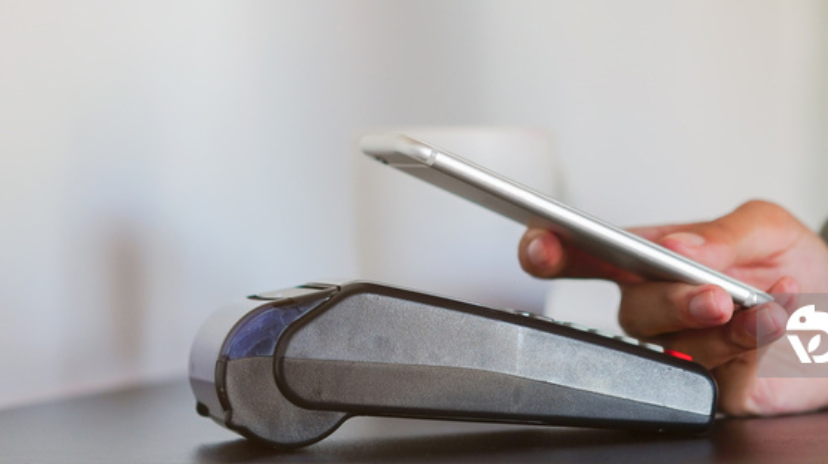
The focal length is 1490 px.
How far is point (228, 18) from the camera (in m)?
0.676
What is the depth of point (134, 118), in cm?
62.6
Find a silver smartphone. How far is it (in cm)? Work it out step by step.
Position in the image: (550, 214)
Endpoints: (365, 137), (767, 301)
Size in the image = √((767 − 365)² + (301 − 137)²) = 434 px
True size ≈ 14.2 cm
Distance = focal length × true size / size in the image = 1490 × 14.2 / 434 = 48.8 cm
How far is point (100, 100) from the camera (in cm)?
60.9
